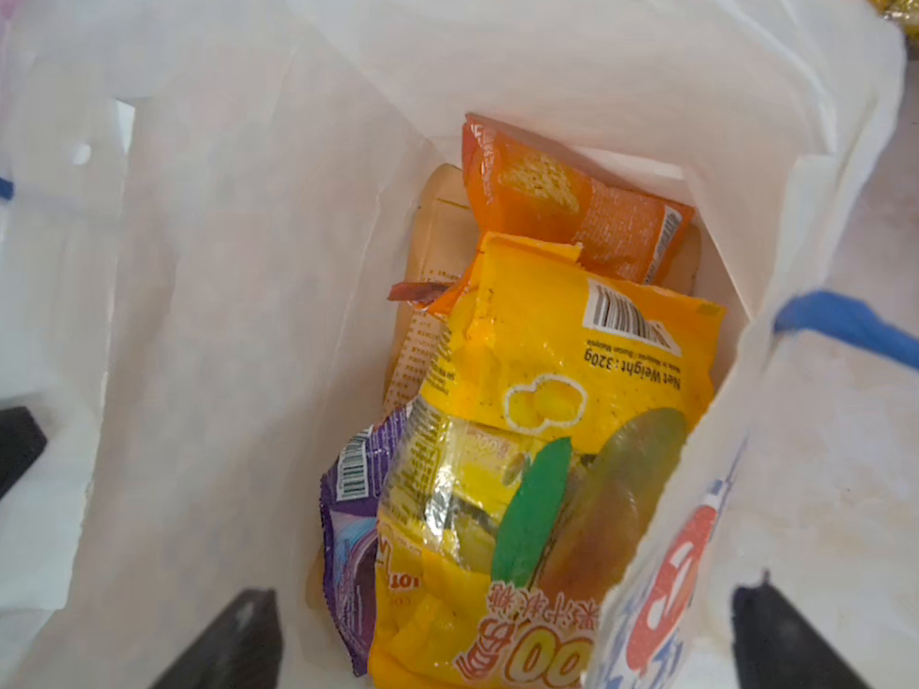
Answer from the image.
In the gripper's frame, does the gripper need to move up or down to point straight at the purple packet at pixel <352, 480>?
Shift down.
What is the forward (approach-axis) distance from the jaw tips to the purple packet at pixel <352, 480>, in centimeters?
It's 16.4 cm.
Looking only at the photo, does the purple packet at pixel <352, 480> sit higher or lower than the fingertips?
In the photo, the purple packet at pixel <352, 480> appears higher than the fingertips.
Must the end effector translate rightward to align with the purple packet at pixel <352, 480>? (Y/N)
N
